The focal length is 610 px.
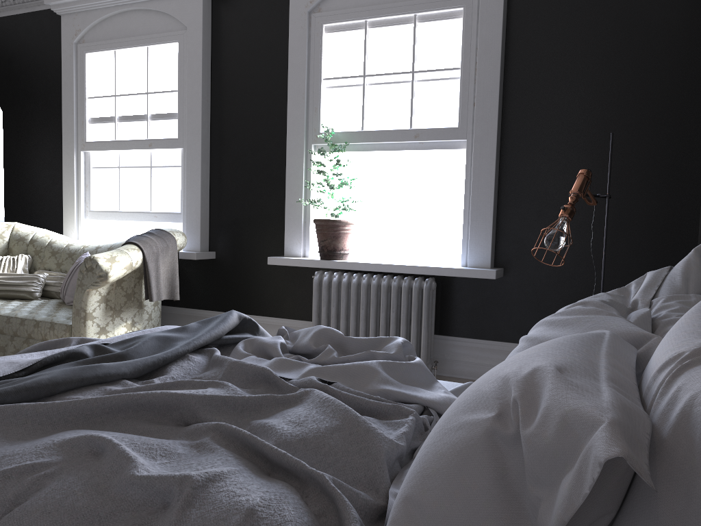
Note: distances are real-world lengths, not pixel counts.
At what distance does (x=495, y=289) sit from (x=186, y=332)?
2.96m

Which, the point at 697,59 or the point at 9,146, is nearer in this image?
the point at 697,59

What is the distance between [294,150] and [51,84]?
3.27m

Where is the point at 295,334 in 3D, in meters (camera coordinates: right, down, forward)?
(-0.23, 0.25, 2.54)

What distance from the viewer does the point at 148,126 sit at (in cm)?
605

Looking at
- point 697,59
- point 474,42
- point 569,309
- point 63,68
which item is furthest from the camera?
point 63,68

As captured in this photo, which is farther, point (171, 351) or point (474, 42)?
point (474, 42)

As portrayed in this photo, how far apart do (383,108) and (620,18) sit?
6.07 feet

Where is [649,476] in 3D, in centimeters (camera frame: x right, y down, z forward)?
(37, 25, 75)

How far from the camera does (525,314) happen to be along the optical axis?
4.72 meters

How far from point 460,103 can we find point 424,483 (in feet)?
13.4

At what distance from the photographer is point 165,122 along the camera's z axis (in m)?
5.97

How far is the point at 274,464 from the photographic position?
1376 millimetres

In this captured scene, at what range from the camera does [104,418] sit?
5.39ft

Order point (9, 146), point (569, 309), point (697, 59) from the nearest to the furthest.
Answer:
point (569, 309), point (697, 59), point (9, 146)

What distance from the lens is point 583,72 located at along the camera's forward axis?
4443 mm

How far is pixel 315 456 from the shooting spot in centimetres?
142

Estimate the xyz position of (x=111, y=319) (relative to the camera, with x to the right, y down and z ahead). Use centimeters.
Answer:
(-181, 34, 459)

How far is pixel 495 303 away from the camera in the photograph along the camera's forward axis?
4.82 m

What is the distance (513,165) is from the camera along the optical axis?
15.4 feet

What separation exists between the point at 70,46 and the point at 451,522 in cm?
678

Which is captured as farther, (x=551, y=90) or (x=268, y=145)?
(x=268, y=145)

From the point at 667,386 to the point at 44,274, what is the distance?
5646 millimetres
